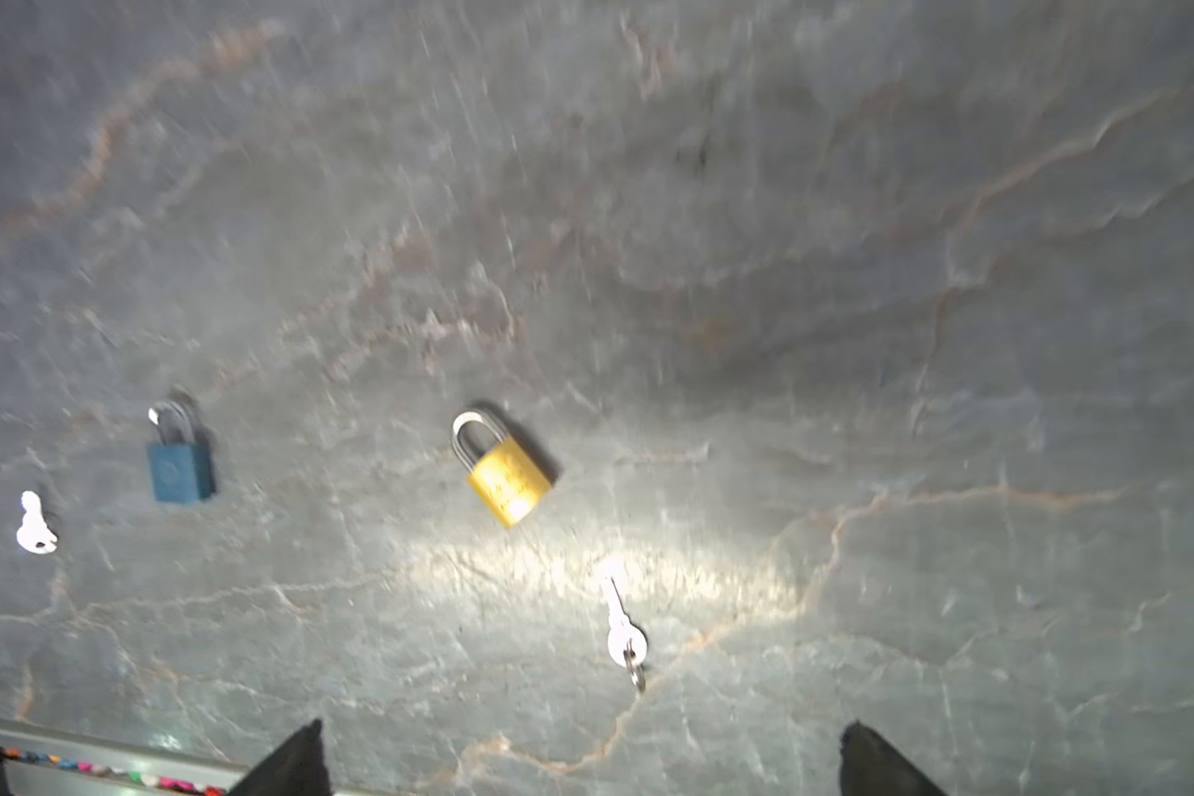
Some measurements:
length estimate for the blue padlock at column 179, row 451: 1.7 inches
the blue padlock at column 179, row 451 width, estimated: 1.1 inches
estimated width of the gold padlock at column 507, row 478: 0.9 inches
the gold padlock at column 507, row 478 actual length: 1.8 inches
the small silver key at column 626, row 639 depth from viewpoint: 8.3 inches
